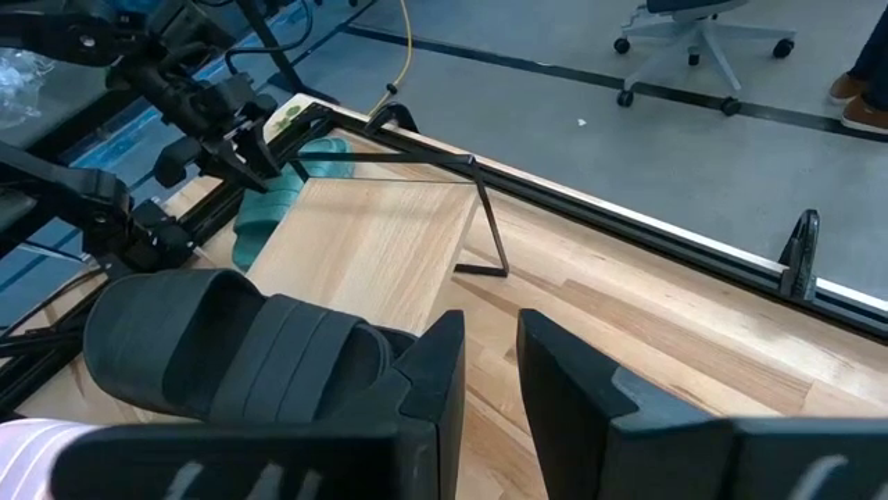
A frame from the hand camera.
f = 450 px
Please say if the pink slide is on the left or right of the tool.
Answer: left
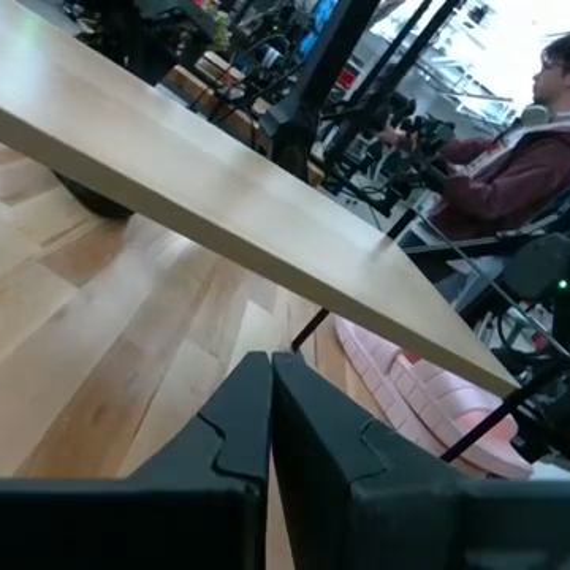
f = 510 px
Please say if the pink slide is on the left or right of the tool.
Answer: right
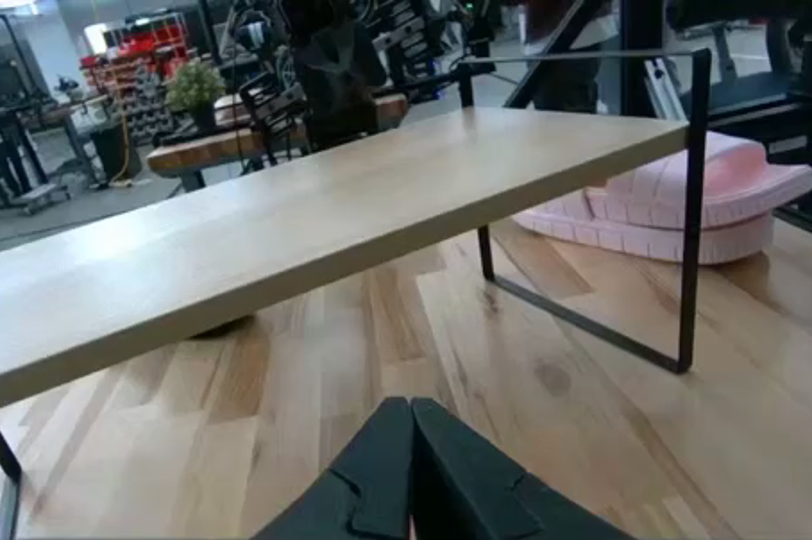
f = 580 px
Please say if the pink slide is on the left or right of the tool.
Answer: right
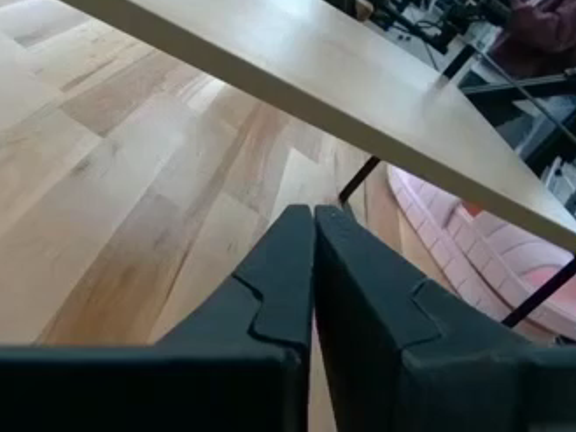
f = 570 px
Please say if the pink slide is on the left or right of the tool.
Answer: right
